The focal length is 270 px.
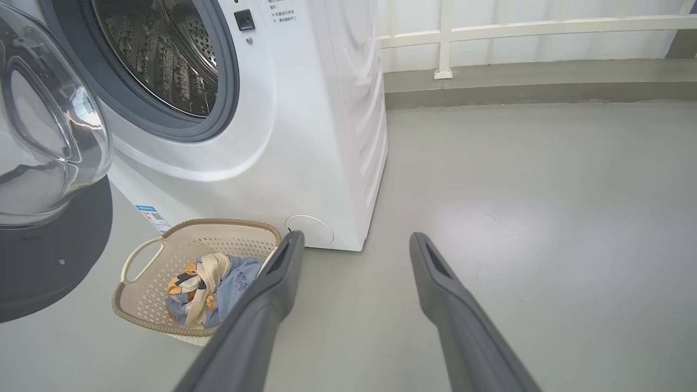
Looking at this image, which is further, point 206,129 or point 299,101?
point 206,129

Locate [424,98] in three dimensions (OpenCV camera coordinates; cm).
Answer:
(30.7, -37.9, 107.4)

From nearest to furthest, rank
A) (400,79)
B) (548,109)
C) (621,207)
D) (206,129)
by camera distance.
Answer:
(206,129) → (621,207) → (548,109) → (400,79)

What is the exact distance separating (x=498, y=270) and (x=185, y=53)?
762 mm

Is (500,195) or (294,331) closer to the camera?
(294,331)

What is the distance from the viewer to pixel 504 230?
580mm

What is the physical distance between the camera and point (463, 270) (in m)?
0.524

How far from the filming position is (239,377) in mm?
51

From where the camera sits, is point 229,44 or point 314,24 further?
point 229,44

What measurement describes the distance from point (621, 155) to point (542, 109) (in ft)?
1.032

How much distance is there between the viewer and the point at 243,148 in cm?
47.3

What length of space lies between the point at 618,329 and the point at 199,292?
693 mm

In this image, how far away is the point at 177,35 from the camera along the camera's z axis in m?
0.545

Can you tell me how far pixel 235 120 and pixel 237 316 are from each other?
1.416 feet

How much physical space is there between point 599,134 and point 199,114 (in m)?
1.067

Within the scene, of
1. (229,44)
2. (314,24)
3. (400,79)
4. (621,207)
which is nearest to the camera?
(314,24)

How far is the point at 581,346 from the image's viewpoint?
15.45 inches

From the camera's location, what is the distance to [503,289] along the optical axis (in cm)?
48.3

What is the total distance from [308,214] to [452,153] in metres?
0.525

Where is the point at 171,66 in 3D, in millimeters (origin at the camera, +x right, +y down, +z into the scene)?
(-356, -259, 540)

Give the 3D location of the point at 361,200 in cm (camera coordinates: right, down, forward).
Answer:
(2.8, 1.2, 54.7)

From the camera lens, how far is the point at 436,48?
1.104m

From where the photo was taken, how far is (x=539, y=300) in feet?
1.500
